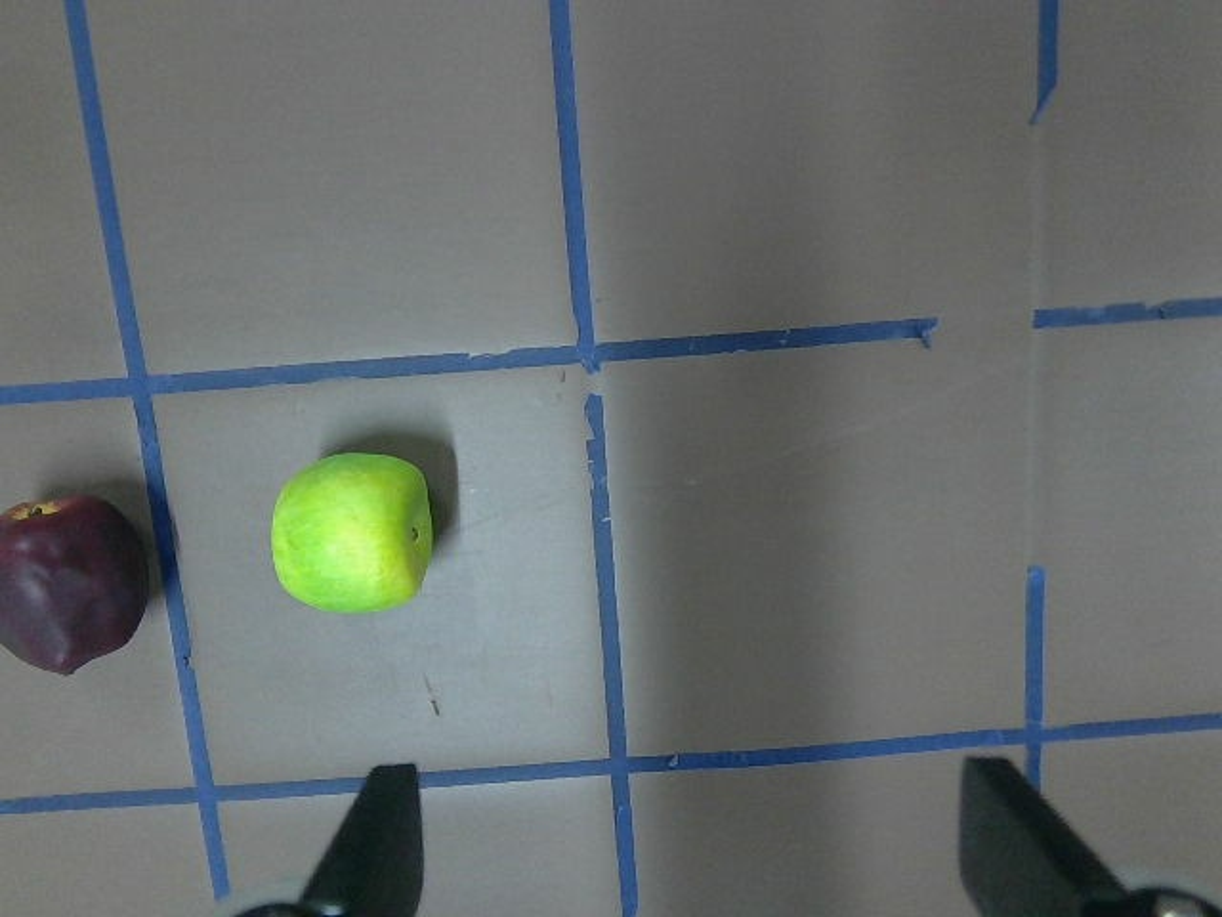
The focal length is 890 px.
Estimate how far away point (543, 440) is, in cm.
47.7
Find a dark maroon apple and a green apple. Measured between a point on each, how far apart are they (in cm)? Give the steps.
Dark maroon apple: at (73, 564), depth ≈ 43.0 cm
Green apple: at (350, 516), depth ≈ 41.3 cm
Offset in the image plane ≈ 14.2 cm
Depth offset = 43.0 − 41.3 = 1.7 cm
Total distance = √(offset in the image plane² + depth offset²) = √(14.2² + 1.7²) = 14.3 cm
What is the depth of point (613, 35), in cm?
43.9
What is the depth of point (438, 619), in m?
0.50
